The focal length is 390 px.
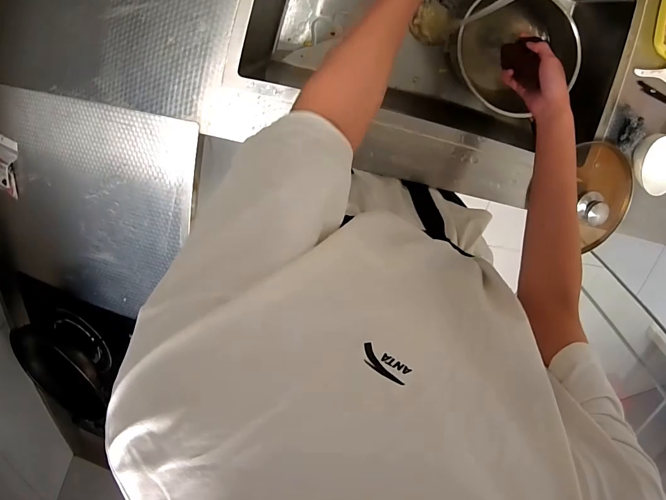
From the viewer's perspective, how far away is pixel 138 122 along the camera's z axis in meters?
0.585

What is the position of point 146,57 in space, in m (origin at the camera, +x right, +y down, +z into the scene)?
(-0.316, -0.294, 0.528)

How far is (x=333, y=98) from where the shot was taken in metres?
0.342

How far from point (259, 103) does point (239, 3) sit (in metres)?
0.162

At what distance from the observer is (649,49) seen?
467 millimetres

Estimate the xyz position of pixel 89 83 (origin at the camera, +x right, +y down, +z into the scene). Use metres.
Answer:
(-0.443, -0.267, 0.545)

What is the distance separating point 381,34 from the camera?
0.334m

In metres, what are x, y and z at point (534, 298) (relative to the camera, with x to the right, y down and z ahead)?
(0.233, 0.063, 0.414)

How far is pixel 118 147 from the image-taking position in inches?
23.83

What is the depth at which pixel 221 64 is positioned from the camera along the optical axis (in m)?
0.539

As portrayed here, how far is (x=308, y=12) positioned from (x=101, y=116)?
1.423 ft

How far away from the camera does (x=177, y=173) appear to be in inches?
24.91

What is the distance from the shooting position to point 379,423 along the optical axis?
211mm

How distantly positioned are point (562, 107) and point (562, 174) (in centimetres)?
9.5

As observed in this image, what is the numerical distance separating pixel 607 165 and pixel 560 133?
28.1 centimetres

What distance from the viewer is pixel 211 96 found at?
0.563 meters
